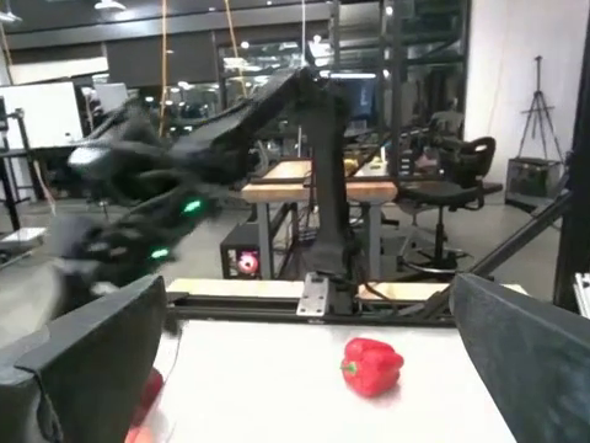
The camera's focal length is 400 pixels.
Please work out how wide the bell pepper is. Close to 7.6 centimetres.
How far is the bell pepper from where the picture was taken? 51.1 centimetres from the camera.
